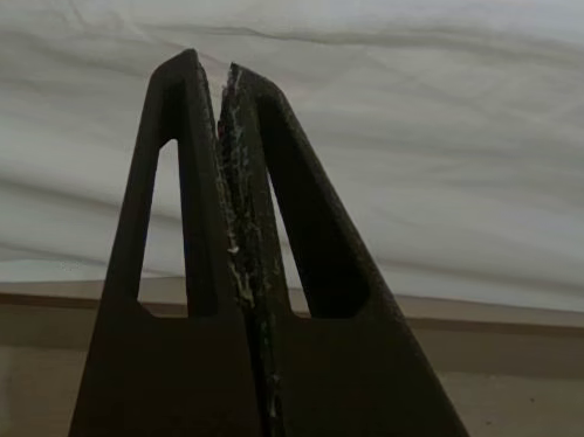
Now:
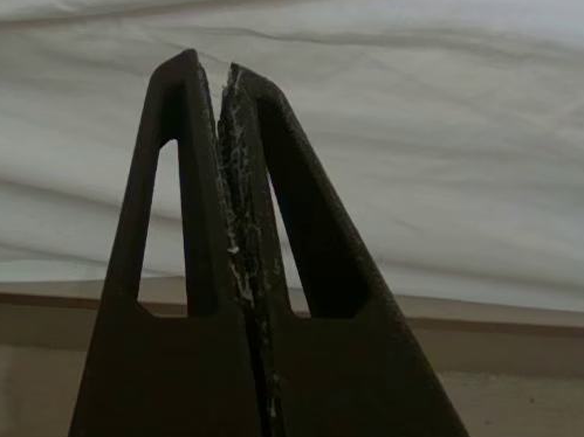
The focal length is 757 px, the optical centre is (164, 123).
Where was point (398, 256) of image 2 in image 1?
[398, 256]
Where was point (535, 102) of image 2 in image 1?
[535, 101]
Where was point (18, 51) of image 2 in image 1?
[16, 51]
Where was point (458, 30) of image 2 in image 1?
[457, 29]
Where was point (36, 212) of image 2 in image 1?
[35, 211]
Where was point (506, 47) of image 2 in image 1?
[505, 46]
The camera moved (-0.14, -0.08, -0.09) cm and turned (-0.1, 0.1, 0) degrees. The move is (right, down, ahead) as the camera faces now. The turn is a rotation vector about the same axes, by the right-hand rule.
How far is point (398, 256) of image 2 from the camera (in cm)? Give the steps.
Match in image 1: (398, 256)
Lens distortion: small
Corrected for the turn = (398, 256) rotated by (0.1, -0.1, 0) degrees = (396, 255)
Disparity in x = 396 − 398 = -2 px, too small to triangulate
Depth ≈ 43.2 cm
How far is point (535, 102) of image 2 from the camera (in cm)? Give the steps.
Match in image 1: (535, 101)
Lens distortion: small
Corrected for the turn = (535, 101) rotated by (0.1, -0.1, 0) degrees = (533, 100)
Disparity in x = 533 − 535 = -2 px, too small to triangulate
Depth ≈ 36.2 cm
